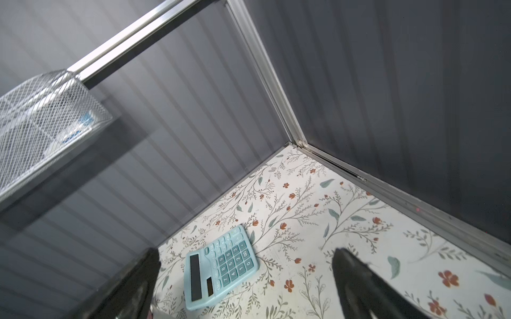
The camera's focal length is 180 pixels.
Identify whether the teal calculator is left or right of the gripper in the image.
Left
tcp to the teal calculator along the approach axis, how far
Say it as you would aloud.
One hundred seventy-two millimetres
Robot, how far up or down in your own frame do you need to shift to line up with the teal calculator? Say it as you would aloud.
Down by two hundred sixty-nine millimetres
